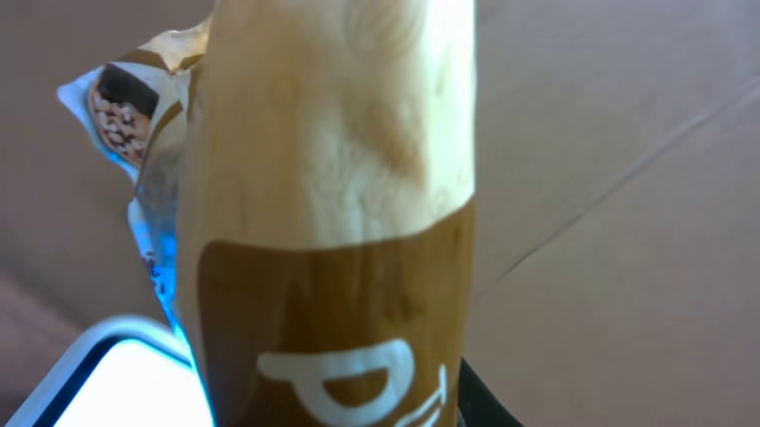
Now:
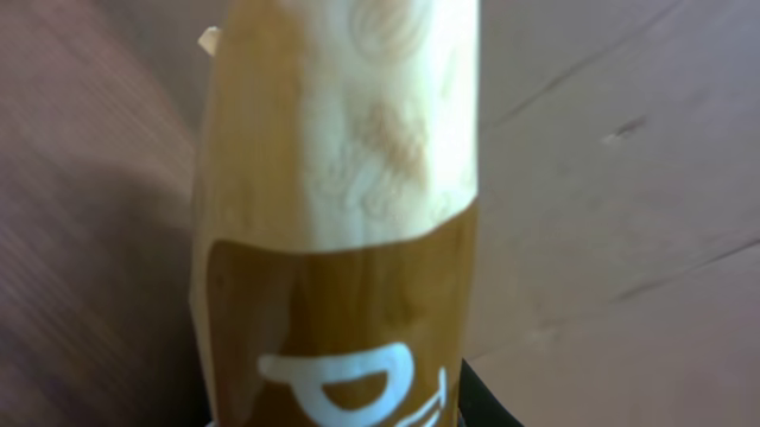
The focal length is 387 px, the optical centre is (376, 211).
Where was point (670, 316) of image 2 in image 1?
[478, 341]
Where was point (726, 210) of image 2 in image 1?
[488, 236]
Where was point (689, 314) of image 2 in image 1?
[492, 336]
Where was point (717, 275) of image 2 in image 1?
[502, 295]
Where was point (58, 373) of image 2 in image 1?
out of view
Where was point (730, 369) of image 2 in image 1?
[539, 378]
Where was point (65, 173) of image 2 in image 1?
out of view
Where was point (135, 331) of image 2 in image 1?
out of view
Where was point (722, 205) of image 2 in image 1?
[484, 232]
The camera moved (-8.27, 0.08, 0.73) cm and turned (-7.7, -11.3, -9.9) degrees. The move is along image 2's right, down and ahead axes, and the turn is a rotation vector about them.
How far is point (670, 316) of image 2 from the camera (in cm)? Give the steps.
Match in image 1: (478, 341)
Lens distortion: small
Without the rotation = (478, 341) rotated by (7.7, 11.3, 9.9) degrees = (538, 315)
Disparity in x = 538 - 670 = -132 px
Pixels from centre = 538 - 376 = 162 px
Depth = (focal length * move right - pixels from centre * move ahead) / disparity = (387 * (-8.27) - 162 * 0.73) / (-132) = (-3200.49 - 118.26) / (-132) = -3318.75 / (-132) = 25.1 cm
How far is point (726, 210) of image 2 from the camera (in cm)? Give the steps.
Match in image 1: (488, 236)
Lens distortion: small
Without the rotation = (488, 236) rotated by (7.7, 11.3, 9.9) degrees = (574, 211)
Disparity in x = 574 - 726 = -152 px
Pixels from centre = 574 - 376 = 198 px
Depth = (focal length * move right - pixels from centre * move ahead) / disparity = (387 * (-8.27) - 198 * 0.73) / (-152) = (-3200.49 - 144.54) / (-152) = -3345.03 / (-152) = 22.0 cm
